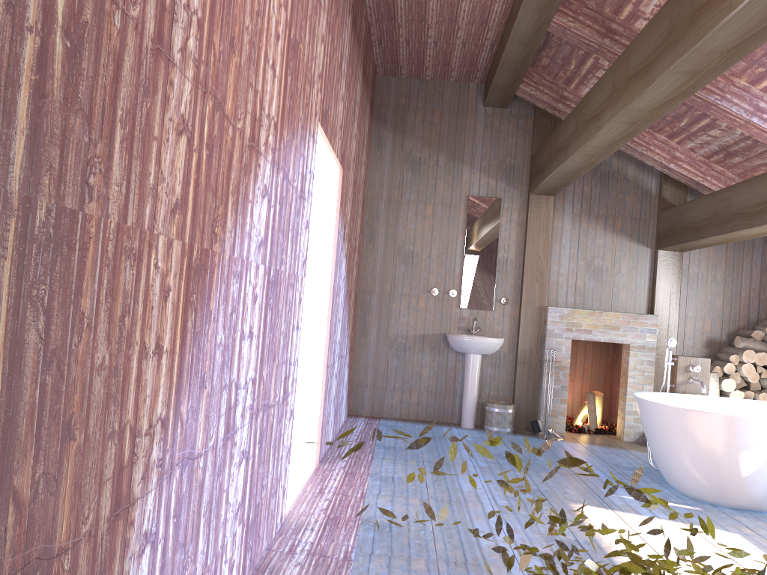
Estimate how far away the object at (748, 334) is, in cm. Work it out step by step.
Endpoints: (738, 330), (764, 336)
Physical size ≈ 26.7 cm
Size in pixels = √((764 - 738)² + (336 - 330)²) = 27 px
Focal length ≈ 660 px
Depth = focal length × physical size / size in pixels = 660 × 26.7 / 27 = 652.7 cm
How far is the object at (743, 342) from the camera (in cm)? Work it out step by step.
Endpoints: (733, 341), (756, 344)
Physical size ≈ 23.3 cm
Size in pixels = √((756 - 733)² + (344 - 341)²) = 23 px
Depth = focal length × physical size / size in pixels = 660 × 23.3 / 23 = 668.6 cm
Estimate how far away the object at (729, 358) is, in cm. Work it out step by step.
Endpoints: (717, 353), (739, 361)
Physical size ≈ 23.4 cm
Size in pixels = √((739 - 717)² + (361 - 353)²) = 23 px
Depth = focal length × physical size / size in pixels = 660 × 23.4 / 23 = 671.5 cm
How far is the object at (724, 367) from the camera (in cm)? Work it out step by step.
Endpoints: (711, 364), (736, 369)
Physical size ≈ 25.6 cm
Size in pixels = √((736 - 711)² + (369 - 364)²) = 25 px
Depth = focal length × physical size / size in pixels = 660 × 25.6 / 25 = 675.8 cm
